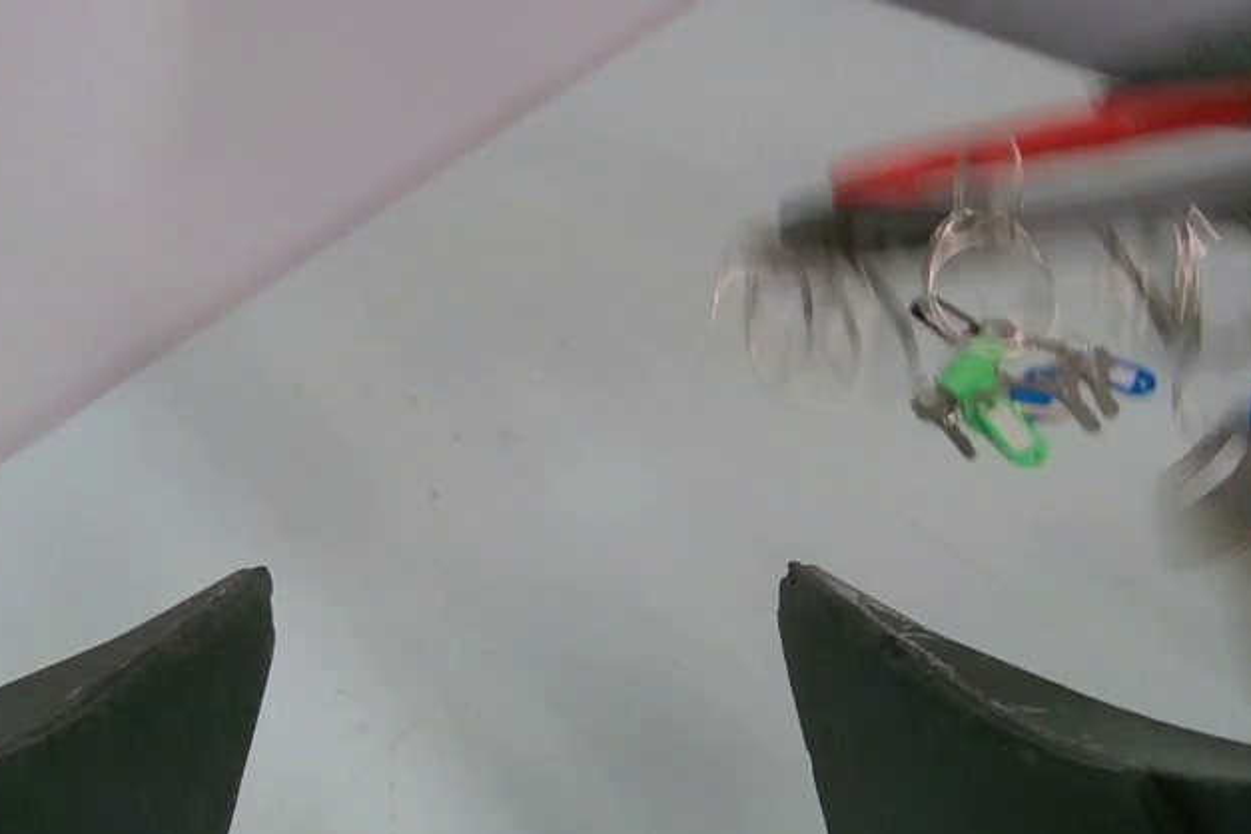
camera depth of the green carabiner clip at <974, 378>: 0.530 m.
